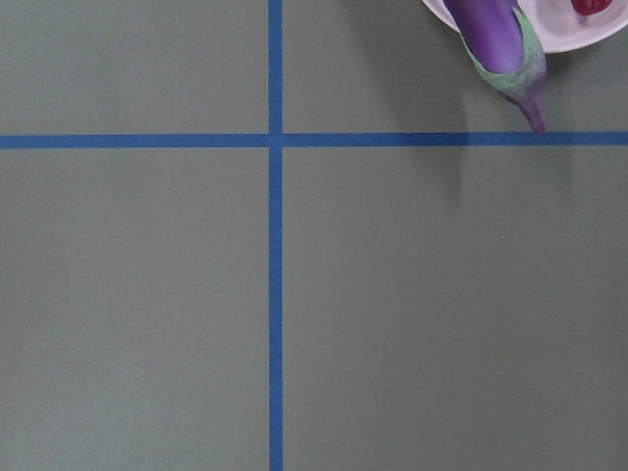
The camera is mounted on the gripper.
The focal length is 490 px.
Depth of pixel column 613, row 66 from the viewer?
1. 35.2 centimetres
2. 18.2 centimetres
1
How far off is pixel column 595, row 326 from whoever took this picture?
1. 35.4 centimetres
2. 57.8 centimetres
1
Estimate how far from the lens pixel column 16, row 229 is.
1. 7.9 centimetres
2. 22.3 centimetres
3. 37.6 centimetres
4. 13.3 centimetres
3
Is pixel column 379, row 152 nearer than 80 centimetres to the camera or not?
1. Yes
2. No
1
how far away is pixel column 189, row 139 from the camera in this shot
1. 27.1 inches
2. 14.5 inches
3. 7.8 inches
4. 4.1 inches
2
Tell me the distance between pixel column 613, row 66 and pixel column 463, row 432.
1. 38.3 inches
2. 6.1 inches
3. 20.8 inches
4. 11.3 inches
4
